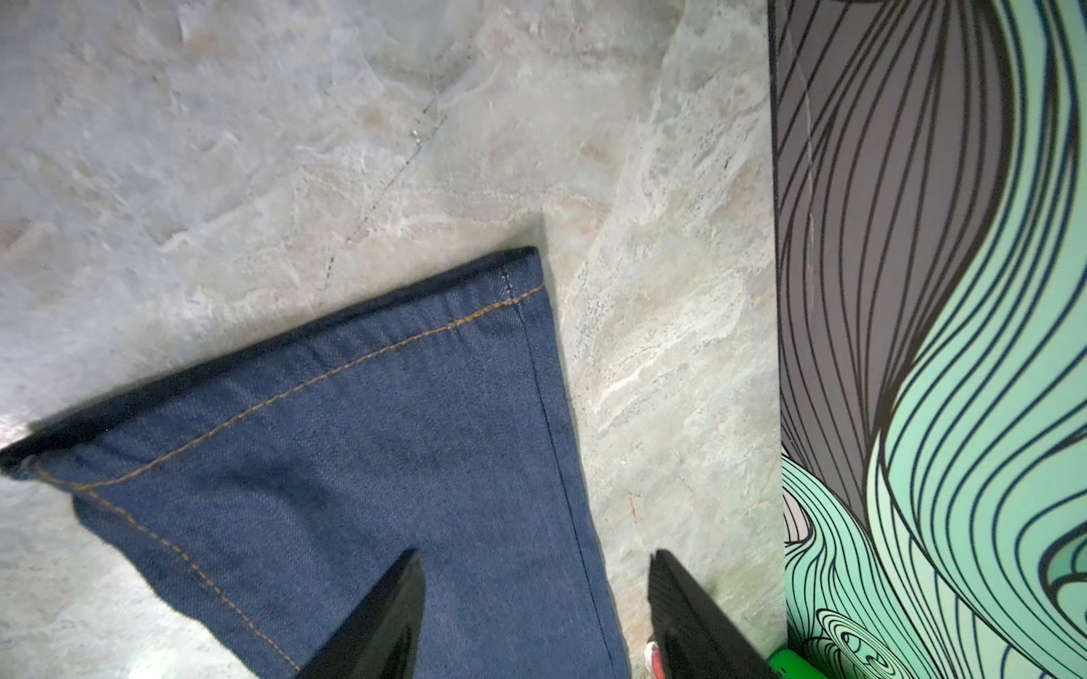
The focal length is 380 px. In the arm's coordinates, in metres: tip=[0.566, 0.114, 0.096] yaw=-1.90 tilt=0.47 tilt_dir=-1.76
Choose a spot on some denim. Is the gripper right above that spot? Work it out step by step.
Denim: at (379, 434)
Going straight down, the gripper lands at: (444, 406)
Offset right in the image ≈ -0.027 m
Offset up in the image ≈ -0.005 m
Image right, in the arm's axes = (cos(yaw), sin(yaw)) = (cos(-1.90), sin(-1.90)) = (-0.323, -0.946)
Image up, in the arm's axes = (-sin(yaw), cos(yaw)) = (0.946, -0.323)
Move = offset right × image right + offset up × image up = -0.027 × (-0.323, -0.946) + (-0.005) × (0.946, -0.323) = (0.004, 0.027) m
New position = tip + move = (0.566, 0.114) + (0.004, 0.027) = (0.570, 0.141) m
Length of the move = √(0.004² + 0.027²) = 0.027 m
Lined up (within 0.02 m)? 0.027 ≥ 0.02, so no
